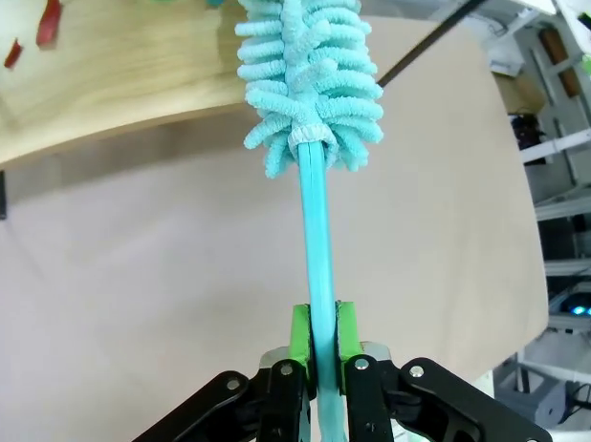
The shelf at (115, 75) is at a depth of 213 millimeters.
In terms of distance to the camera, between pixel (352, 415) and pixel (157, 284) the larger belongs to pixel (157, 284).
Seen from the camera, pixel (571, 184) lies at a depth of 2056 millimeters.
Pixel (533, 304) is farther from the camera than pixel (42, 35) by 326 millimeters.
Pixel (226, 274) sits 379 millimeters from the camera.
